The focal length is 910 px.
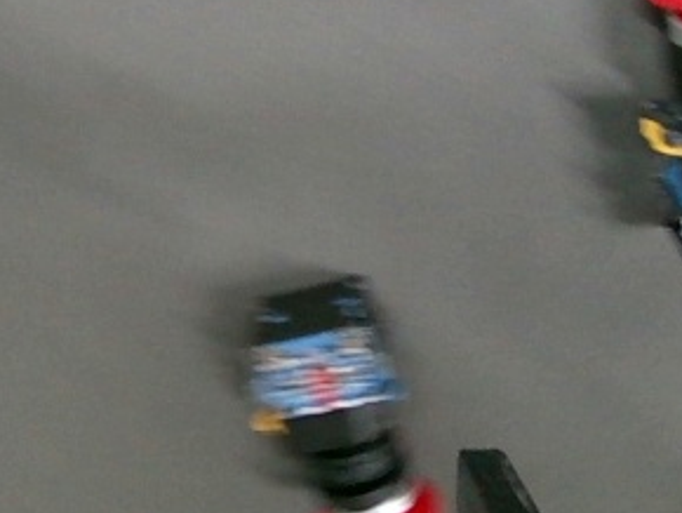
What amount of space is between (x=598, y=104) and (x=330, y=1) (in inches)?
2.98

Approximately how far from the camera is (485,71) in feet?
0.789

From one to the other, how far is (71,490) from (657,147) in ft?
0.703

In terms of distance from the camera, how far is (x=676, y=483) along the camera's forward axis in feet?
0.985

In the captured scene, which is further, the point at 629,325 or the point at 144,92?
the point at 629,325

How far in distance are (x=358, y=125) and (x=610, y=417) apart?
0.395ft

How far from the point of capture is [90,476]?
0.306 m

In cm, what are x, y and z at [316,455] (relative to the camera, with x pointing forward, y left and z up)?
(26.5, 0.8, -5.6)

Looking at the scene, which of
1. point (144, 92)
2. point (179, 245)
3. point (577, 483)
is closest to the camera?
point (144, 92)

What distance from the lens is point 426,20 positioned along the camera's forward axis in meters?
0.234

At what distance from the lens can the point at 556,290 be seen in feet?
0.885

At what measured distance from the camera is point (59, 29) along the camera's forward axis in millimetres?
236

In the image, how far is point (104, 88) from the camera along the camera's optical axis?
24.4 cm

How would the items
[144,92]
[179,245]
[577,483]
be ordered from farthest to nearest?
[577,483], [179,245], [144,92]

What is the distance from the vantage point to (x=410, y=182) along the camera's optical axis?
0.838 feet

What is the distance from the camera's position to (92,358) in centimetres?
28.4

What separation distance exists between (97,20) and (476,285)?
13.0 cm

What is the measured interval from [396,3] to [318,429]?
0.118 m

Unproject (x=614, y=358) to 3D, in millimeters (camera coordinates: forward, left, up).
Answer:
(280, -80, -29)

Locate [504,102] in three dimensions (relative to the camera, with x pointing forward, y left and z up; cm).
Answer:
(24.4, -4.3, 4.1)

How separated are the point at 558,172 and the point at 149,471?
0.162 metres

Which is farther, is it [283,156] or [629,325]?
[629,325]

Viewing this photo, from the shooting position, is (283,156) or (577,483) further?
(577,483)
